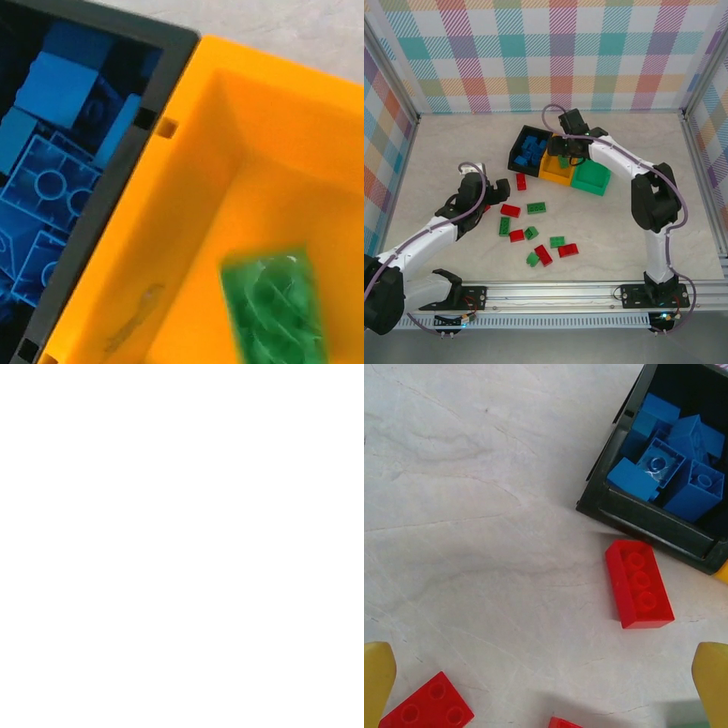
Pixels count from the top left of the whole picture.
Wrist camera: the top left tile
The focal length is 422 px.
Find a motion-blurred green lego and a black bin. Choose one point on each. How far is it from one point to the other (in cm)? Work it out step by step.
Motion-blurred green lego: pixel (277, 329), depth ≈ 15.8 cm
Black bin: pixel (110, 206), depth ≈ 14.2 cm
Gap in the image plane ≈ 7.5 cm
Depth gap = 15.8 - 14.2 = 1.6 cm
Straight-line distance = √(gap in the image plane² + depth gap²) = √(7.5² + 1.6²) = 7.7 cm
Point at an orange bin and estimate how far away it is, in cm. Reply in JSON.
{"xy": [153, 304], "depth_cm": 18.4}
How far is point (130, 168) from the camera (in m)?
0.142
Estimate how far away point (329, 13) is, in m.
0.210
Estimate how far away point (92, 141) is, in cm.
21.8
